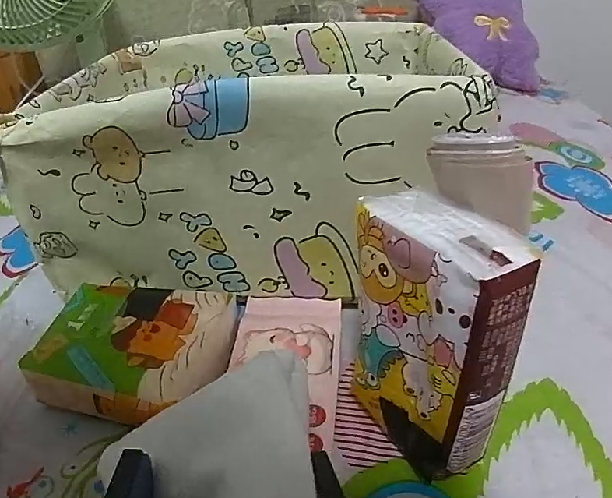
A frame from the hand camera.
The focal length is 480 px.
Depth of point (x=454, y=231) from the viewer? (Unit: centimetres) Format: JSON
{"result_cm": 11.4}
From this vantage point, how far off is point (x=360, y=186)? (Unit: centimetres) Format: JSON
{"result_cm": 16.4}
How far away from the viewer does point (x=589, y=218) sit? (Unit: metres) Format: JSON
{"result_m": 0.262}
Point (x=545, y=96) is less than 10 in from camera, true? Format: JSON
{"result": false}
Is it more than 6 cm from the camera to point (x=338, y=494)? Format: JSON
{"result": true}
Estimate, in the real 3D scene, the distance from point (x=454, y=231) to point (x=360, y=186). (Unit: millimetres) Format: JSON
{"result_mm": 56}
